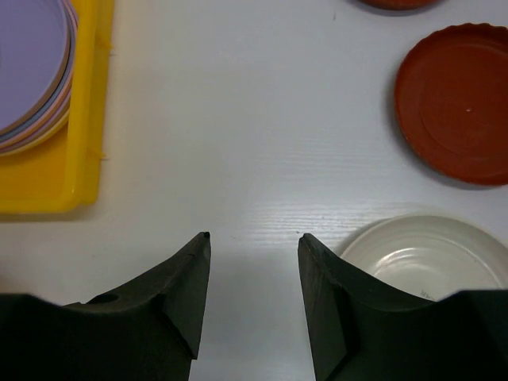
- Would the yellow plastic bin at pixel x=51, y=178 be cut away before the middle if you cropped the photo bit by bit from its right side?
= no
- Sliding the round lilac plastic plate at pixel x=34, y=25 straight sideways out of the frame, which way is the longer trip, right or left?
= right
